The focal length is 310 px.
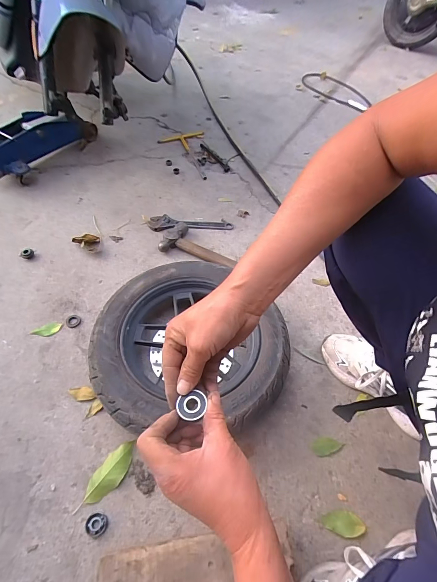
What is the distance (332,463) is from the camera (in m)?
0.553

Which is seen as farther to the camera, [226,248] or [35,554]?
[226,248]

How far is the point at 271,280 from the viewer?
1.012 ft

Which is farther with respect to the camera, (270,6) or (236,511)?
(270,6)

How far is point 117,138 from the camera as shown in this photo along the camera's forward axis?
108.2cm

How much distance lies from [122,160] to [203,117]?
0.401 m

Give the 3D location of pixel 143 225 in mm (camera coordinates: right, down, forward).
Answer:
(-213, -185, 869)

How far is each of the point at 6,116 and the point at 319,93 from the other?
1.299 meters

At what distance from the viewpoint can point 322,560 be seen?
1.549 feet

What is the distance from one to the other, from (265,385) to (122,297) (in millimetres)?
326

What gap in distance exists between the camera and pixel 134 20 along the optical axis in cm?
90.6

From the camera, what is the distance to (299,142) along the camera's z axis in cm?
111.7

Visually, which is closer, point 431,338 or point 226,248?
point 431,338

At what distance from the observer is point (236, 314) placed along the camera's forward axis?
0.973 ft

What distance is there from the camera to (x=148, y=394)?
0.521 meters

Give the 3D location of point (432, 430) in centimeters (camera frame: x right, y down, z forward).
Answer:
(14.2, 9.2, 20.3)

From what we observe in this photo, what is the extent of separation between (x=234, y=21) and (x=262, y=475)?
2310mm

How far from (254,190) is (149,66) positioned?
605 mm

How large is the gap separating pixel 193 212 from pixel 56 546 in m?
0.784

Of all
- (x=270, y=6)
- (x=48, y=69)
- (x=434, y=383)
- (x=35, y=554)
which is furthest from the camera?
(x=270, y=6)

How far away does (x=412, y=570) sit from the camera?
0.671 ft

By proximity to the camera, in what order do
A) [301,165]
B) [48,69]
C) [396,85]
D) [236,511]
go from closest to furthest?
[236,511] → [48,69] → [301,165] → [396,85]

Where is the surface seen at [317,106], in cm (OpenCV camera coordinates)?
(42.9, -80.0, 132.5)
